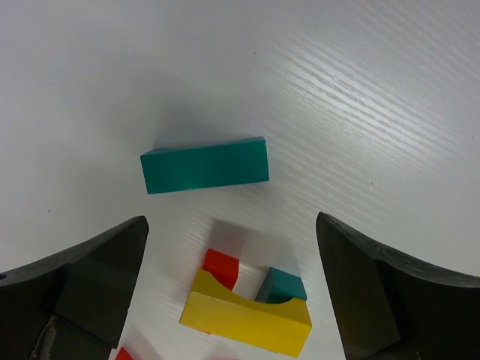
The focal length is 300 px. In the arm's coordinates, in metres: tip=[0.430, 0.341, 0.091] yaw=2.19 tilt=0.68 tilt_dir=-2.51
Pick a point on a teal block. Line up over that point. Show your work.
Teal block: pixel (237, 163)
Where the gripper would land: (234, 194)
Error right in the image ≈ 0.003 m
Error up in the image ≈ 0.025 m
Image right, in the arm's axes = (cos(yaw), sin(yaw)) = (cos(2.19), sin(2.19)) = (-0.580, 0.814)
Image up, in the arm's axes = (-sin(yaw), cos(yaw)) = (-0.814, -0.580)
Move = error right × image right + error up × image up = 0.003 × (-0.580, 0.814) + 0.025 × (-0.814, -0.580) = (-0.022, -0.012) m
Target = tip + move = (0.430, 0.341) + (-0.022, -0.012) = (0.408, 0.329) m
Distance to move = √((-0.022)² + (-0.012)²) = 0.025 m
Already lined up (within 0.02 m)? 0.025 ≥ 0.02, so no
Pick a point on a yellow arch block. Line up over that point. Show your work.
Yellow arch block: pixel (277, 328)
Where the gripper would land: (234, 194)
Error right in the image ≈ 0.026 m
Error up in the image ≈ -0.072 m
Image right, in the arm's axes = (cos(yaw), sin(yaw)) = (cos(2.19), sin(2.19)) = (-0.580, 0.814)
Image up, in the arm's axes = (-sin(yaw), cos(yaw)) = (-0.814, -0.580)
Move = error right × image right + error up × image up = 0.026 × (-0.580, 0.814) + (-0.072) × (-0.814, -0.580) = (0.044, 0.063) m
Target = tip + move = (0.430, 0.341) + (0.044, 0.063) = (0.474, 0.404) m
Distance to move = √(0.044² + 0.063²) = 0.077 m
Already lined up (within 0.02 m)? 0.077 ≥ 0.02, so no
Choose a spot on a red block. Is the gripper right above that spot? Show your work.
Red block: pixel (222, 265)
Where the gripper would land: (234, 194)
Error right in the image ≈ -0.008 m
Error up in the image ≈ -0.046 m
Image right, in the arm's axes = (cos(yaw), sin(yaw)) = (cos(2.19), sin(2.19)) = (-0.580, 0.814)
Image up, in the arm's axes = (-sin(yaw), cos(yaw)) = (-0.814, -0.580)
Move = error right × image right + error up × image up = -0.008 × (-0.580, 0.814) + (-0.046) × (-0.814, -0.580) = (0.042, 0.020) m
Target = tip + move = (0.430, 0.341) + (0.042, 0.020) = (0.472, 0.361) m
Distance to move = √(0.042² + 0.020²) = 0.047 m
Lined up (within 0.02 m)? 0.047 ≥ 0.02, so no
